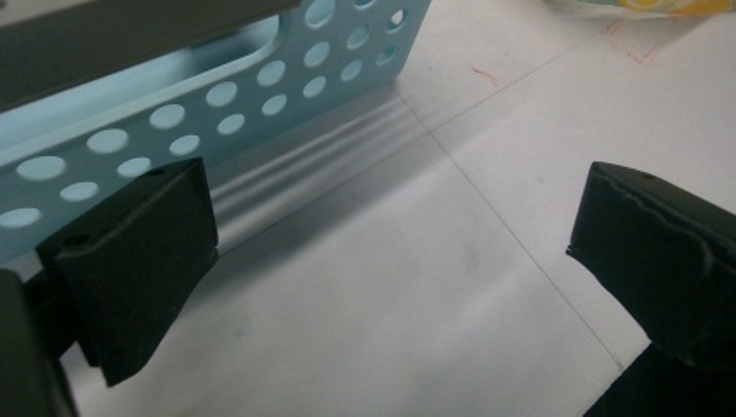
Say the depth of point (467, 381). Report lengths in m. 0.118m
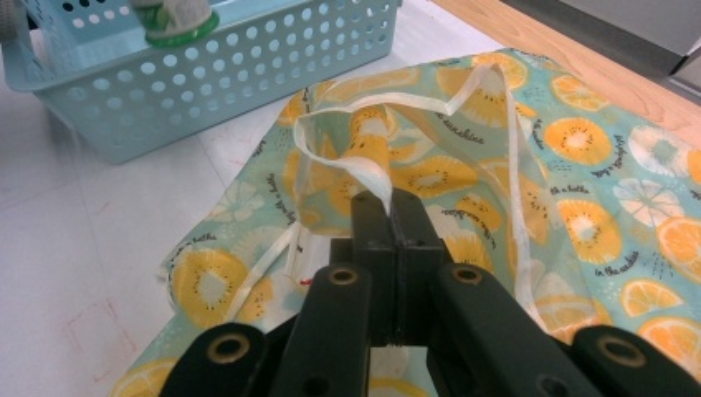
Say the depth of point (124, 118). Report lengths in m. 0.253m
